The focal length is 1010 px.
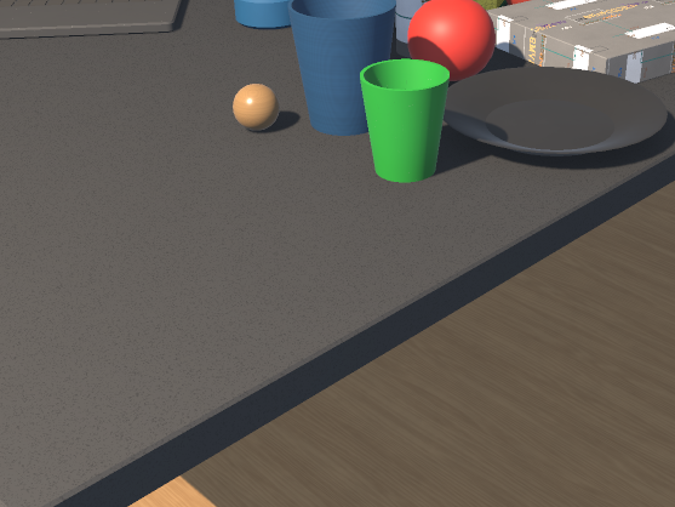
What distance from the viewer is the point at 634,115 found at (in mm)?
849

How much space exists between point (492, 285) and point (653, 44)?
376 mm

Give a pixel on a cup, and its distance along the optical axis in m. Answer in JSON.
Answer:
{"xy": [405, 117], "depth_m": 0.745}

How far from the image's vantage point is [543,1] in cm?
106.2

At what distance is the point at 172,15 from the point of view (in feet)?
3.721

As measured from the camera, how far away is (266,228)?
2.382ft

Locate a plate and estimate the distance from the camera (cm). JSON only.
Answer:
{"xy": [553, 110], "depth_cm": 88.2}

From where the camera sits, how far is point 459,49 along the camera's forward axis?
91.6 cm

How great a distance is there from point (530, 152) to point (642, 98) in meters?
0.135

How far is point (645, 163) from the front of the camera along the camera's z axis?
0.795m

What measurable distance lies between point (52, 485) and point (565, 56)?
64.5 centimetres

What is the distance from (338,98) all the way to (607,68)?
25.9cm

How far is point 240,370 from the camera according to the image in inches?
22.95

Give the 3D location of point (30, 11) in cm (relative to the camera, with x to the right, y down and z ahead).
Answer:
(-34.7, -27.4, 116.2)

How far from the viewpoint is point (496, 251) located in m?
0.686

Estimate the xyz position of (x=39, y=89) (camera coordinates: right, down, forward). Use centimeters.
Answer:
(-28.5, -15.7, 98.2)
